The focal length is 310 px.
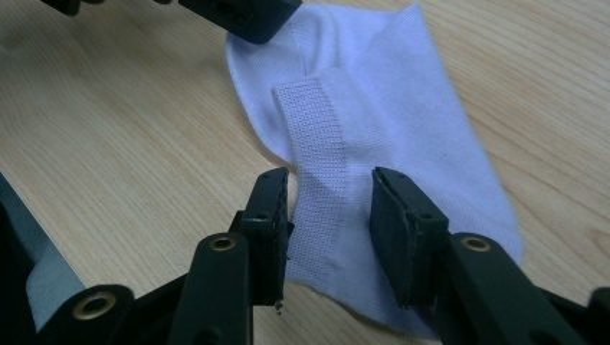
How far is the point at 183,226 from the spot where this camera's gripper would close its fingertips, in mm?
55

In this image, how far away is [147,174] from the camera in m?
0.122

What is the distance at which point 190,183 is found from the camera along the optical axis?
4.71 inches

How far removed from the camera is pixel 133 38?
0.488 feet

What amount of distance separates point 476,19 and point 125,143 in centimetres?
16.2

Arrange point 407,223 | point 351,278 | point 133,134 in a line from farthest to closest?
1. point 133,134
2. point 351,278
3. point 407,223

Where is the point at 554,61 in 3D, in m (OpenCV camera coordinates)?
(0.105, -0.047, 0.130)

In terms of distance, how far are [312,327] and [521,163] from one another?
9.5 cm

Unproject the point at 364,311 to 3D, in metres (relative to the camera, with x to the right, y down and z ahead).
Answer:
(0.019, 0.044, 0.099)

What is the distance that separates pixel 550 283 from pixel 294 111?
10.0cm

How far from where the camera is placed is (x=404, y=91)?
119mm

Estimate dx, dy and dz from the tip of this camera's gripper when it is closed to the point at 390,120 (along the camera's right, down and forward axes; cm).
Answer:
(2.3, -2.6, 0.5)

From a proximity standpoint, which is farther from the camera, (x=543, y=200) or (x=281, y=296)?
(x=543, y=200)

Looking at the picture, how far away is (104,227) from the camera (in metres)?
0.115

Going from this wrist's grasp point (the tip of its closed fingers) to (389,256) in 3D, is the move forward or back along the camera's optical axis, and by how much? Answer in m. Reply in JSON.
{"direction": "back", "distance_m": 0.033}

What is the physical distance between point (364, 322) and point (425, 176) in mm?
50

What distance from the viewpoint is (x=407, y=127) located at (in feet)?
0.380

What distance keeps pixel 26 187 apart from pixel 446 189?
0.509 ft

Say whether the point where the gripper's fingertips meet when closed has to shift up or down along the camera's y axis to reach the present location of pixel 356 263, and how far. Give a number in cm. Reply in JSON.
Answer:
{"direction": "down", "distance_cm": 2.3}

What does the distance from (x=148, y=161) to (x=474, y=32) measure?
15.0 cm

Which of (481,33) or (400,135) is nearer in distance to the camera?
(400,135)

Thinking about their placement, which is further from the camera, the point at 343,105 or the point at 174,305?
the point at 343,105

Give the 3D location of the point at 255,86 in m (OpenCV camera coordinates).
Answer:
(-0.020, -0.034, 0.125)

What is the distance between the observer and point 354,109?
0.361 ft

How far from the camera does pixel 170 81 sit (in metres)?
0.138

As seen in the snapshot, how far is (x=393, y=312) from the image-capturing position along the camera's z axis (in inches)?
3.71

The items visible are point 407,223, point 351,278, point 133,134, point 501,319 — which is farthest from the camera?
point 133,134
